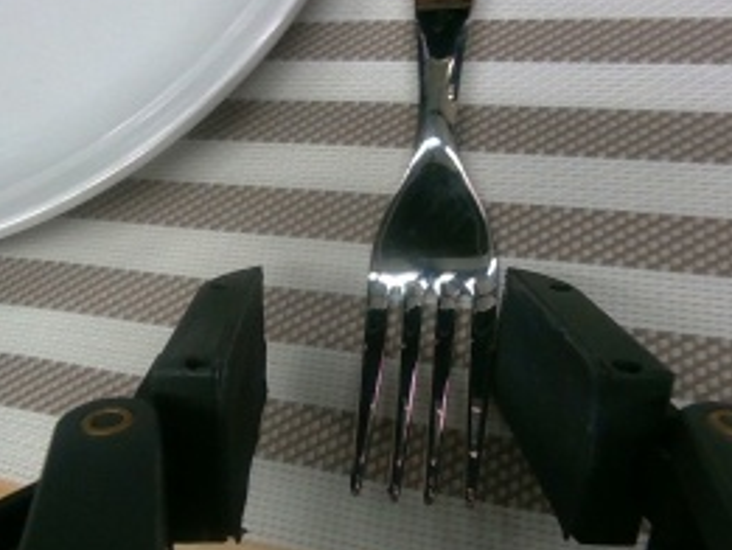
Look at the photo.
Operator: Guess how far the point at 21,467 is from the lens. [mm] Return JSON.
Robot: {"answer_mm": 121}
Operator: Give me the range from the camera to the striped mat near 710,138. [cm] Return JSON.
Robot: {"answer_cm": 12.2}
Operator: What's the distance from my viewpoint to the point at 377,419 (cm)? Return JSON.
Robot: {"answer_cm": 11.3}
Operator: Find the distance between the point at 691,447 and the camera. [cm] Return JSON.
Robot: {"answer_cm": 6.5}
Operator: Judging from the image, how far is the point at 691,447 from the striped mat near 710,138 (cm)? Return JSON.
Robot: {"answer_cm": 7.9}
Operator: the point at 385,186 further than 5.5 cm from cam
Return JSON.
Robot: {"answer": true}
